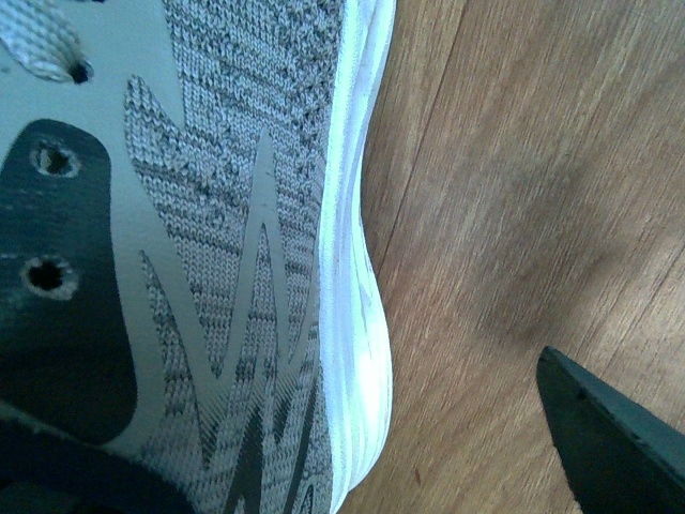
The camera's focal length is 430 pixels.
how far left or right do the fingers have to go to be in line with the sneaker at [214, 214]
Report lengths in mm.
Left by 27 mm
